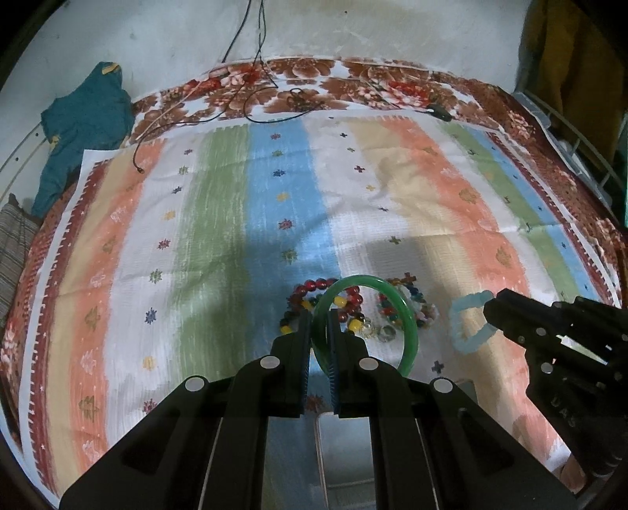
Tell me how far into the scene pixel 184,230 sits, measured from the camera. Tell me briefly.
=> It's about 31.3 cm away.
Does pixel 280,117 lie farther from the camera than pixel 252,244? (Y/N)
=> Y.
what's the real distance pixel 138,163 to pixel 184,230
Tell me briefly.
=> Straight line: 29.5 cm.
